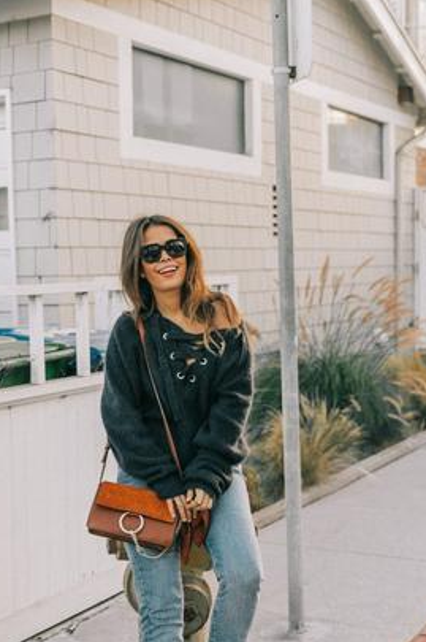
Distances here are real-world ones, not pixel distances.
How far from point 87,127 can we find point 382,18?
16.9ft

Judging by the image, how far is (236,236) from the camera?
9.58 meters

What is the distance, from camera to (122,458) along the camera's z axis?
10.6ft

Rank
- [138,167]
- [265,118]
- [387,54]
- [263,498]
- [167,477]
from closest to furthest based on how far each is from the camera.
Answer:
1. [167,477]
2. [263,498]
3. [138,167]
4. [265,118]
5. [387,54]

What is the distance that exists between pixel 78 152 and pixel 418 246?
6.00 meters

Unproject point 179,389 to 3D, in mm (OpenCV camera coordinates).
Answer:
(-102, 209, 3241)

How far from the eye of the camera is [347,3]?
11.4 meters

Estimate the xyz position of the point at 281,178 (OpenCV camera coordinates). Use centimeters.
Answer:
(27, -57, 428)

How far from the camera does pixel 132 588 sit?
138 inches

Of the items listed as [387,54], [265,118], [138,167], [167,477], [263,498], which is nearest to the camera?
[167,477]

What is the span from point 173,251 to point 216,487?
2.44ft

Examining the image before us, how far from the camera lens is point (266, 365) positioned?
865 centimetres

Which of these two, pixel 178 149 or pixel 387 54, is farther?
pixel 387 54

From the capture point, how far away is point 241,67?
958 centimetres

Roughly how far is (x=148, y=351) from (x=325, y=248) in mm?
8124

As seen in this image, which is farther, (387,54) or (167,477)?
(387,54)

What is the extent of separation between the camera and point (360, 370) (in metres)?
8.65

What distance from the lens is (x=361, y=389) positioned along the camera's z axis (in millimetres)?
8604

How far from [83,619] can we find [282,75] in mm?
2468

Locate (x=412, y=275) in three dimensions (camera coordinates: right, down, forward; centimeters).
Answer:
(251, -58, 1336)

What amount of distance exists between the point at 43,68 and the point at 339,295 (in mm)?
4958

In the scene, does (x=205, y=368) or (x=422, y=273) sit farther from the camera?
(x=422, y=273)

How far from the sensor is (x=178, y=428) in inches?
128
